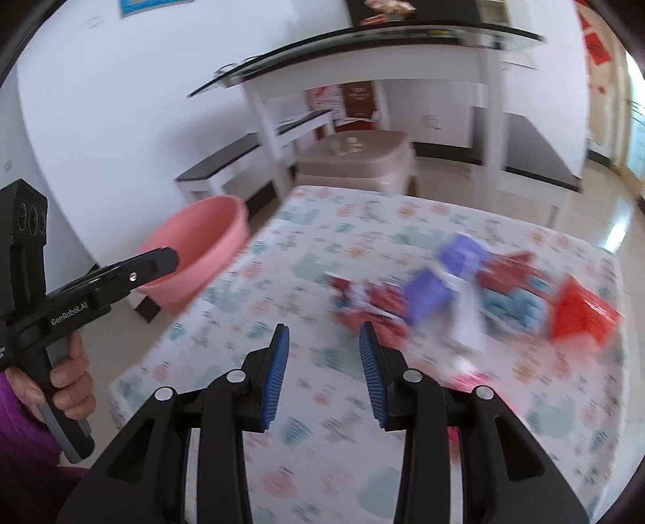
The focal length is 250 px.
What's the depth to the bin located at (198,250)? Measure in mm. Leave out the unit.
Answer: 451
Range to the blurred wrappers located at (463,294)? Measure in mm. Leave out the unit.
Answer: 198
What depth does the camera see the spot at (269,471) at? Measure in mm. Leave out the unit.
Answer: 135
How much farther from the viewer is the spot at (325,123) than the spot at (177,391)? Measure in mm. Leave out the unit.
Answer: 1086
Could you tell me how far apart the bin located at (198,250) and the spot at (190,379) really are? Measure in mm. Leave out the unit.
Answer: 309
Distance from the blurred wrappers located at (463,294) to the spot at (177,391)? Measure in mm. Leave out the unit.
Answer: 291
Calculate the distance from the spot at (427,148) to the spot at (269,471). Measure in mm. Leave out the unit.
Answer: 1814
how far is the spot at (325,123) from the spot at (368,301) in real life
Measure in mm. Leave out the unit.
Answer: 1380
